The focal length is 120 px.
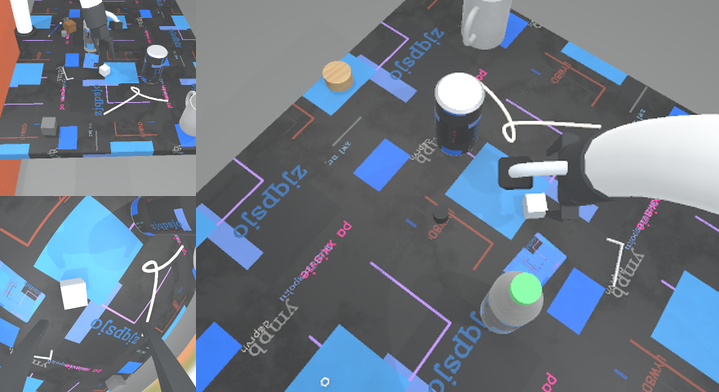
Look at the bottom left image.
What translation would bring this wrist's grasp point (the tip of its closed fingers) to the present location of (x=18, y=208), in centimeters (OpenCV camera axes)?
(-9.3, -12.8, 0.7)

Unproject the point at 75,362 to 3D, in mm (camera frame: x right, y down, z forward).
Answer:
(-43, 137, 207)

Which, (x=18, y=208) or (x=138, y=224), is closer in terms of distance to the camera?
(x=18, y=208)

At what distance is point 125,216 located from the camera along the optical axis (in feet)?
0.470

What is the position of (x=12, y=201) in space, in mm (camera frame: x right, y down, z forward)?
(-104, -116, 87)

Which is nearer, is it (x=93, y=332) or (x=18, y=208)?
(x=18, y=208)

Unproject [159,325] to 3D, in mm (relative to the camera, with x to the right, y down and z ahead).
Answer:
(150, 76, 257)

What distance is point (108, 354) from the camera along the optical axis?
0.230 metres

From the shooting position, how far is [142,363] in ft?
1.002

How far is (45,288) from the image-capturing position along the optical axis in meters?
0.143

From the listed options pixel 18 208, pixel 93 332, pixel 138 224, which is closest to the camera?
pixel 18 208

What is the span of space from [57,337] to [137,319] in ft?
0.494

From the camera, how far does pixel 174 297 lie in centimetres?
24.3

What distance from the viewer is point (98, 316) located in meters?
0.185

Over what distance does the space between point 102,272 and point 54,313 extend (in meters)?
0.089

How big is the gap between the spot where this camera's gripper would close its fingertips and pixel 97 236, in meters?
0.111

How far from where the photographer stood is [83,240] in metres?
0.138

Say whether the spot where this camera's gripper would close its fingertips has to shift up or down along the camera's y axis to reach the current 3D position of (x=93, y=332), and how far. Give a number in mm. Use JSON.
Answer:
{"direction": "down", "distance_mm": 42}

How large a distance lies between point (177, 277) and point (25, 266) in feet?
0.933

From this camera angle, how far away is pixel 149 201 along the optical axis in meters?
0.102

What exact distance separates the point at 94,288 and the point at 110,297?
0.031m

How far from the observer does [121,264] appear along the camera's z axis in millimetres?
167

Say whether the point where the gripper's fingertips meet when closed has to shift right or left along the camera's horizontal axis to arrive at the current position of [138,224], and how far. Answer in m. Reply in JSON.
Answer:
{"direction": "right", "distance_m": 0.061}

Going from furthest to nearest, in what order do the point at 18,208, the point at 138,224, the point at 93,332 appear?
the point at 93,332, the point at 138,224, the point at 18,208

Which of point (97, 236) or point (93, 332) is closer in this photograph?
point (97, 236)

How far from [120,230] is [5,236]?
0.153m

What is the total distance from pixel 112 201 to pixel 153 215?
61 millimetres
